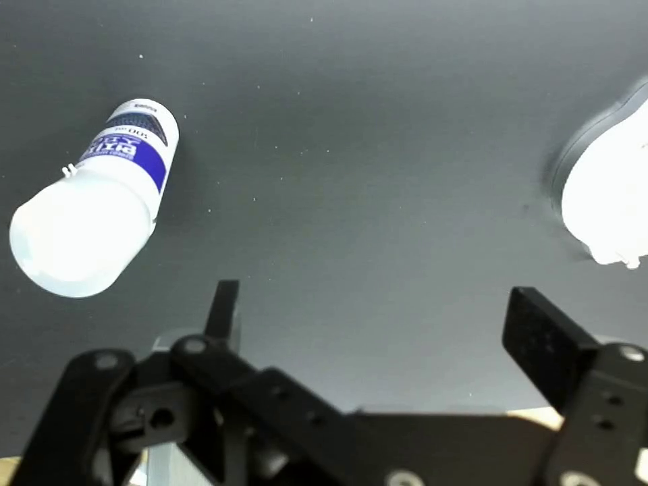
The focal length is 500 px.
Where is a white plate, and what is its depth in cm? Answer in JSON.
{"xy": [645, 169], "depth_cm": 49.3}
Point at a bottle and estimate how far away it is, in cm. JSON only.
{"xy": [125, 148], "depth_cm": 32.6}
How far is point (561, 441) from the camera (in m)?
0.079
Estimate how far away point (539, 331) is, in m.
0.139
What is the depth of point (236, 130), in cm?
45.9
